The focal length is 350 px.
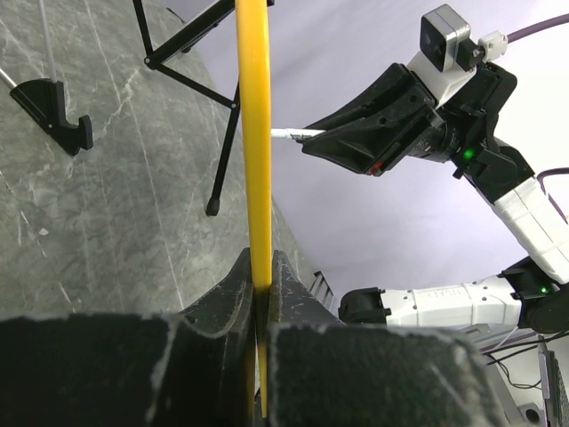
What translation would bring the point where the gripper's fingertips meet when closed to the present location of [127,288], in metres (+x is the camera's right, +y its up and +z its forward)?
(-0.138, -0.050, 0.171)

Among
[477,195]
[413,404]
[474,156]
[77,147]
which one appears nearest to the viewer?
[413,404]

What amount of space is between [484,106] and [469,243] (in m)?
0.489

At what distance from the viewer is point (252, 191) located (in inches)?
3.29

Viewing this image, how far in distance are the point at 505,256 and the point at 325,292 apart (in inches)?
16.13

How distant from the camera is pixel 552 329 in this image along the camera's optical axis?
19.24 inches

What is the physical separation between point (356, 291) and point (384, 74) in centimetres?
35.6

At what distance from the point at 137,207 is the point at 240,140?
1.514 feet

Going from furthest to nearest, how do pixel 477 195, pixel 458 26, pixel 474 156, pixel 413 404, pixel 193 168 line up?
pixel 477 195, pixel 193 168, pixel 474 156, pixel 458 26, pixel 413 404

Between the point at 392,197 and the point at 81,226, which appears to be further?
the point at 392,197

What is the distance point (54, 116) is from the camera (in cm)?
31.2

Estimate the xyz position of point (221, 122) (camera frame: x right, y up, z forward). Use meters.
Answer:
(-0.133, 0.202, 0.754)

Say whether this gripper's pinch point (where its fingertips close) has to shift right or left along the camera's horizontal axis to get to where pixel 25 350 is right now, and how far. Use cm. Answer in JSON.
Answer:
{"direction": "left", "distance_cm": 1.8}

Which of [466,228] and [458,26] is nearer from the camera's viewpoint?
[458,26]

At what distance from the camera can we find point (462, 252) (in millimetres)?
785

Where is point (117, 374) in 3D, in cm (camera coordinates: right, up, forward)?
(-1.5, -1.4, 3.1)

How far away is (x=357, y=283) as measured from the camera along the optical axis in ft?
2.820

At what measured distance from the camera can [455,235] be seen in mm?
783

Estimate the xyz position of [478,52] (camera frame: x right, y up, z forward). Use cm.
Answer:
(16.6, 13.8, 29.2)

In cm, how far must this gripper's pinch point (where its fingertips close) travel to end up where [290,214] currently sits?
72.2

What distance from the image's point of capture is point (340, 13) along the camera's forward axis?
76.9 cm

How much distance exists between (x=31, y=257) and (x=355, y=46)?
745 mm

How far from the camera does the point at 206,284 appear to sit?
0.433m

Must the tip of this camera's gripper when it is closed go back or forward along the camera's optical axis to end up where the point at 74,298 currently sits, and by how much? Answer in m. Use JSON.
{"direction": "forward", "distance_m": 0.120}

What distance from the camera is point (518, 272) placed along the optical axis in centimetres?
51.6

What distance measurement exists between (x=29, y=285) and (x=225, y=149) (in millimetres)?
306

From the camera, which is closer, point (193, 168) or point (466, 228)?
point (193, 168)
